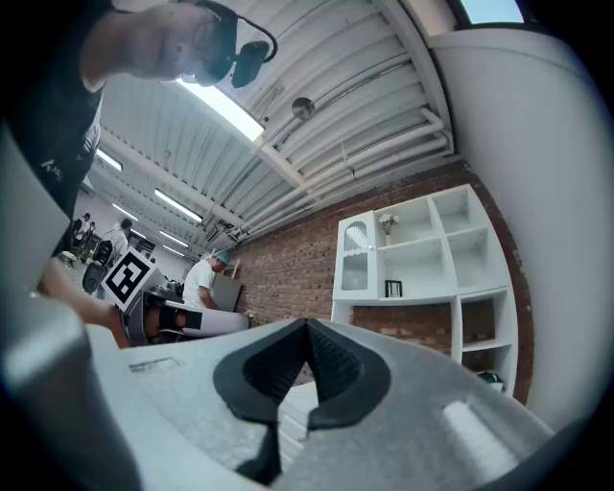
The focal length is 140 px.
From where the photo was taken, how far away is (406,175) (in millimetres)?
1318

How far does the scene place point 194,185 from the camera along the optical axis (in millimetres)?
2353

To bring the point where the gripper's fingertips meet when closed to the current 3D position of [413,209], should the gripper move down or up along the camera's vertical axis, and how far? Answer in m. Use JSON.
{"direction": "up", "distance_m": 0.316}

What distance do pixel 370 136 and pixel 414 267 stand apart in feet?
4.74

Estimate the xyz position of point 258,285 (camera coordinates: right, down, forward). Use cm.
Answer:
(-76.8, 61.7, 216.4)

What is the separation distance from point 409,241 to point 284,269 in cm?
149.1

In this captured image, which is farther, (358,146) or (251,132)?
(358,146)

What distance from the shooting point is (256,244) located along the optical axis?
2.90 metres

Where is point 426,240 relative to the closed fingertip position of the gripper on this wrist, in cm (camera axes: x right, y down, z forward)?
(68.4, -8.5, 58.9)

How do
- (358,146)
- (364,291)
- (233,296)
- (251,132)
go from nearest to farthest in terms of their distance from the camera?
(364,291)
(251,132)
(358,146)
(233,296)

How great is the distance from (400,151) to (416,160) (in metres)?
0.20

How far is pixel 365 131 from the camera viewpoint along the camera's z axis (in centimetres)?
129.7

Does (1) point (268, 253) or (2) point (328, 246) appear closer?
(2) point (328, 246)

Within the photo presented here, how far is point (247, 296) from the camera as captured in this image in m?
2.24

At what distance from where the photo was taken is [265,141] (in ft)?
4.90

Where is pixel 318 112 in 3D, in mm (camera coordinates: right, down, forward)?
(118, -1403, 1211)

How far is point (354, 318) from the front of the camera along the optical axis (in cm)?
105.9

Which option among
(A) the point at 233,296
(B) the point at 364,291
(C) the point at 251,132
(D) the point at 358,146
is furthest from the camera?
(A) the point at 233,296

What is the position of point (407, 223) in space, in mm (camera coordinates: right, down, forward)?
(797, -176, 1028)

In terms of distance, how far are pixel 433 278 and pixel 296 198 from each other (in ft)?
5.88

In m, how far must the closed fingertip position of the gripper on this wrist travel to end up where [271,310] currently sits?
1.84

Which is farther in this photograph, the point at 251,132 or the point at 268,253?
the point at 268,253

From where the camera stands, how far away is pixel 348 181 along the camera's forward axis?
1493 millimetres

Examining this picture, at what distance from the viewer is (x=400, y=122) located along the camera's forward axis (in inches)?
42.97

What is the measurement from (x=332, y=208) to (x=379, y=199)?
24.65 inches

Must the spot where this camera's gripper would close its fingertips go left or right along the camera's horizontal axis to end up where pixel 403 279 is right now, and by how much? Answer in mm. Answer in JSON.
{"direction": "right", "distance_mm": 671}

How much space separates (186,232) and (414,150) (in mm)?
6061
